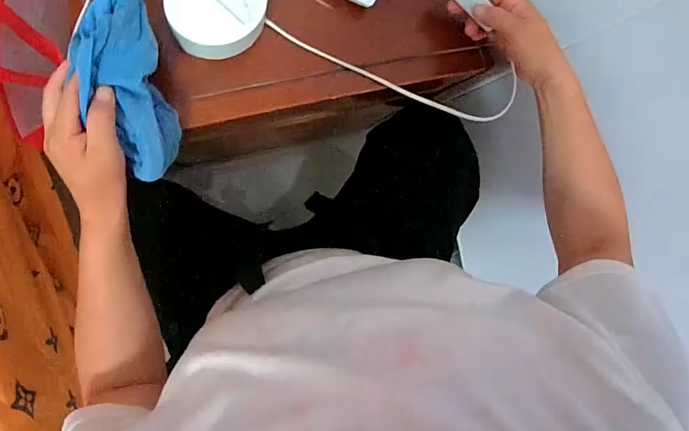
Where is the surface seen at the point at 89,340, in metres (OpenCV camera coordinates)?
(-0.220, 0.123, 0.323)

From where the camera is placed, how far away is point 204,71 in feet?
1.258

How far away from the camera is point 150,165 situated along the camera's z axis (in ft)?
1.030

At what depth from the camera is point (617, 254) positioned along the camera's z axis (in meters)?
0.360

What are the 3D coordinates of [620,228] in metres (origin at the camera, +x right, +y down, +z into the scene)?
(0.277, 0.026, 0.362)

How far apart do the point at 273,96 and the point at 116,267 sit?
218mm

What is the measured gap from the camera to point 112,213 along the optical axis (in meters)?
0.300

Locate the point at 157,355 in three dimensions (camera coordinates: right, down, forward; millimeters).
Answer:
(-182, 150, 390)

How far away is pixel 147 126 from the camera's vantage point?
309 millimetres

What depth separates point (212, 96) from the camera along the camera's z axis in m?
0.386

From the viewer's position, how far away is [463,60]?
47.6 cm

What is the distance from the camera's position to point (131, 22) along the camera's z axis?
0.955 feet

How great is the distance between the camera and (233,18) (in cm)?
33.9
